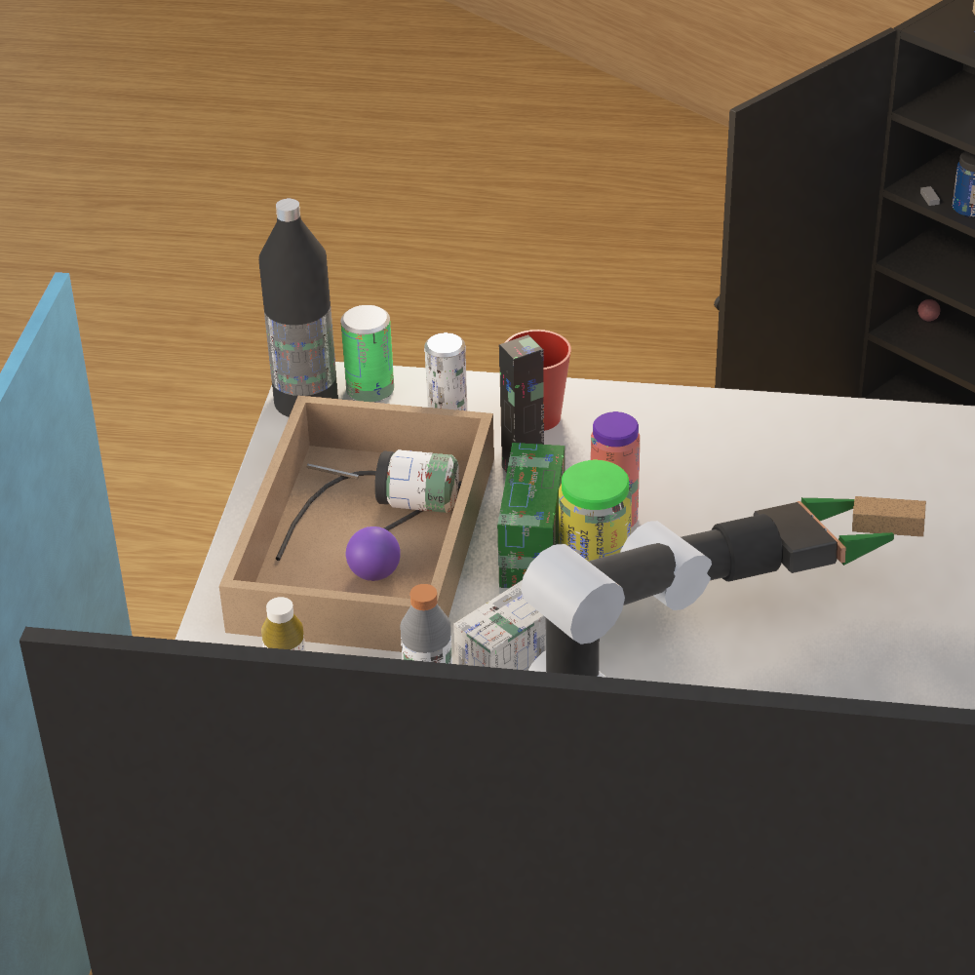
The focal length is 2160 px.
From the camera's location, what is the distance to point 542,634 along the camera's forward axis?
252.4 cm

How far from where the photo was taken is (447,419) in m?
2.80

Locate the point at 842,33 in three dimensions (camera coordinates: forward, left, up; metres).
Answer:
(4.916, -0.808, 1.032)

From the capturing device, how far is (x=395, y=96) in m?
5.49

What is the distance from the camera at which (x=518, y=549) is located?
260.2 centimetres

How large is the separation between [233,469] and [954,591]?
2015mm

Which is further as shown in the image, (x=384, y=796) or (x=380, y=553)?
(x=380, y=553)

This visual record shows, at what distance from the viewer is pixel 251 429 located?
442.0 centimetres

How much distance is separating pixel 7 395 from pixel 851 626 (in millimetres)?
1118

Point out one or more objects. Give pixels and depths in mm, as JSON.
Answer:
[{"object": "box", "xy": [888, 516], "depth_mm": 2574}]

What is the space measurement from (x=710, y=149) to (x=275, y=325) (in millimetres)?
2617

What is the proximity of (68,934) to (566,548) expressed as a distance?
1.33 meters

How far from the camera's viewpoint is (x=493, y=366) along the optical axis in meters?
4.57

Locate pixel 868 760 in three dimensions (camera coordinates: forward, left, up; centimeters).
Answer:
(200.6, -35.4, -25.4)

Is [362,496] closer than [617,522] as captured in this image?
No

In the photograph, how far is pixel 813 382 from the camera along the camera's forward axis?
427.7cm

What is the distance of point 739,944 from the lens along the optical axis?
2.20 metres

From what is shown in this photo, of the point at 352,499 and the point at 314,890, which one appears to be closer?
the point at 314,890
